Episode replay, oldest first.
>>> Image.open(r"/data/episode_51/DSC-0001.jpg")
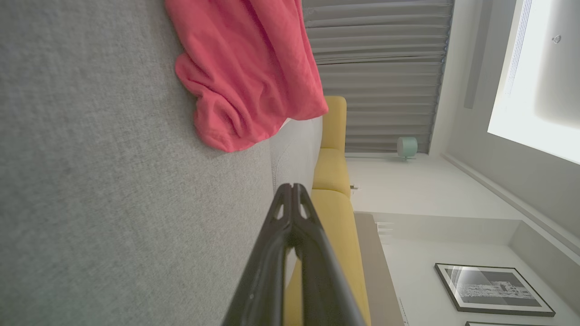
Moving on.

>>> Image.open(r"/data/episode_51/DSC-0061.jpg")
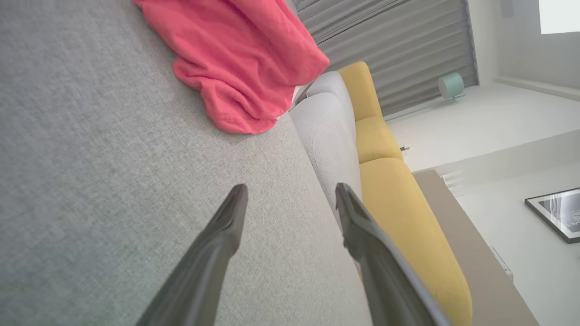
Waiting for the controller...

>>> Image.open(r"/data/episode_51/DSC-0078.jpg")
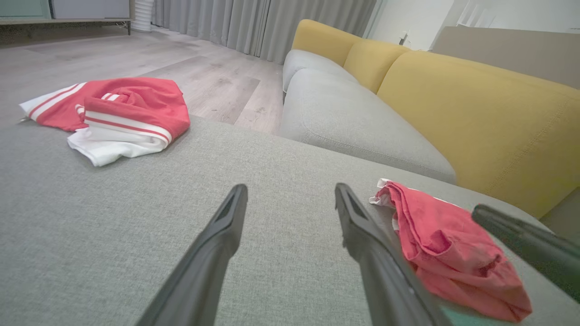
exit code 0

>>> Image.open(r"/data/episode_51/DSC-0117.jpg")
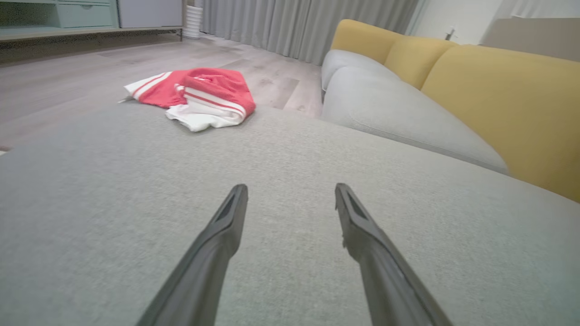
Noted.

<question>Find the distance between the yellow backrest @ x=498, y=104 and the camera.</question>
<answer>Estimated at 0.83 metres.</answer>
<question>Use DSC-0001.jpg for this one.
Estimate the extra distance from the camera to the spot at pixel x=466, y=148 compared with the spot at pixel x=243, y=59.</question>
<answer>Depth difference is 2.86 metres.</answer>
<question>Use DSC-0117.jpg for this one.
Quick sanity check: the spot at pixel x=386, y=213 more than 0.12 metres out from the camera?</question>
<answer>Yes.</answer>
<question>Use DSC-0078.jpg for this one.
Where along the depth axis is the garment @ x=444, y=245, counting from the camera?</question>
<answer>It's about 0.20 metres away.</answer>
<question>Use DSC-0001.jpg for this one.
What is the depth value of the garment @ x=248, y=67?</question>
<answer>Estimated at 0.18 metres.</answer>
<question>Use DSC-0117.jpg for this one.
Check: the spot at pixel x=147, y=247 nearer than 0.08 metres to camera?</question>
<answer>No.</answer>
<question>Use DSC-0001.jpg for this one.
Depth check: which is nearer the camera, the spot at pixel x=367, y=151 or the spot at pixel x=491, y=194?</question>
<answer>The spot at pixel x=491, y=194 sits closer.</answer>
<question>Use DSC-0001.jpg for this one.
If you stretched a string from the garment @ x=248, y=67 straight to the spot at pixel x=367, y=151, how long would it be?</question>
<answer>About 3.89 metres, straight-line.</answer>
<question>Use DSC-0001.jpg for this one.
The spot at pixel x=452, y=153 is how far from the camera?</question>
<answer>Its depth is about 3.39 metres.</answer>
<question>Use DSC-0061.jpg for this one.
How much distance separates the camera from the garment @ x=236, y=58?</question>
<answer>That's 0.18 metres.</answer>
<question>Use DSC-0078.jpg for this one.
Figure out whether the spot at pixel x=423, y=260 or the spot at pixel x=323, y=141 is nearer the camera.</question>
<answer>The spot at pixel x=423, y=260 sits closer.</answer>
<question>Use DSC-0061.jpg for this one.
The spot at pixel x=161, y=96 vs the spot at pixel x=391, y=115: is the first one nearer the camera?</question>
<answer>Yes.</answer>
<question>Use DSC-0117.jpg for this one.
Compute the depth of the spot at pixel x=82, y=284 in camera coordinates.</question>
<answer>Its depth is about 0.14 metres.</answer>
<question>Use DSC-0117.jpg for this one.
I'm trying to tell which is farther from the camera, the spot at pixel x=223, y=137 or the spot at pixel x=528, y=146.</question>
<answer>The spot at pixel x=528, y=146 is further.</answer>
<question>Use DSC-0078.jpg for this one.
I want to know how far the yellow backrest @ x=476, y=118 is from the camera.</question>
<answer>That's 0.75 metres.</answer>
